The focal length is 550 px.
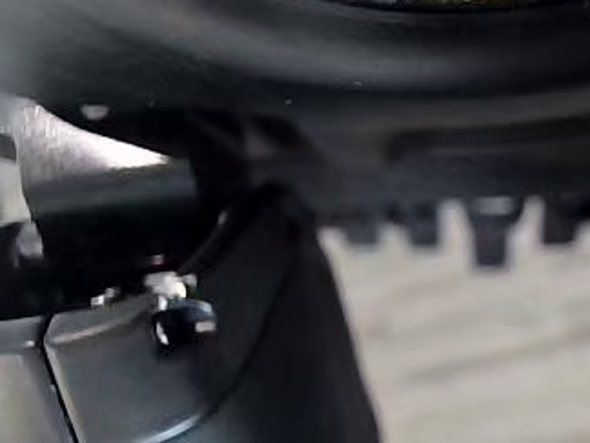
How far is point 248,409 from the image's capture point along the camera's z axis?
0.060 metres

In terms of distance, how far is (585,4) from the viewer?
49 millimetres

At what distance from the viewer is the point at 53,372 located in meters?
0.057

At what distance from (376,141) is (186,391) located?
3.3cm

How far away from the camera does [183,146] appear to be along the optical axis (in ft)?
0.200

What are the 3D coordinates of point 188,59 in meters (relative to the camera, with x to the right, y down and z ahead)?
(-0.009, -0.014, 0.056)

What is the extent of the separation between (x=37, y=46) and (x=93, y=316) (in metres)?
0.025

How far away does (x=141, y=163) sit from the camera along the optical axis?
61 mm

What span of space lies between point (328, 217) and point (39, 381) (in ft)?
0.122

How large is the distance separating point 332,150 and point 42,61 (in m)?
0.028

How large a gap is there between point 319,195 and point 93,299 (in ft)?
0.090

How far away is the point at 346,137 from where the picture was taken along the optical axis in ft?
0.204

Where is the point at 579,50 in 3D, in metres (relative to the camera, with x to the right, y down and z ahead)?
(0.026, -0.016, 0.050)

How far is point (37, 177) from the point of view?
0.064 m

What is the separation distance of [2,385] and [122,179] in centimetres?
2.3

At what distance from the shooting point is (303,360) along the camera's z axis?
0.220 feet

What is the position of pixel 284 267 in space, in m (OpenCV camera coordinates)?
(-0.001, 0.005, 0.066)

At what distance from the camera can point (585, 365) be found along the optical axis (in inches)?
21.44
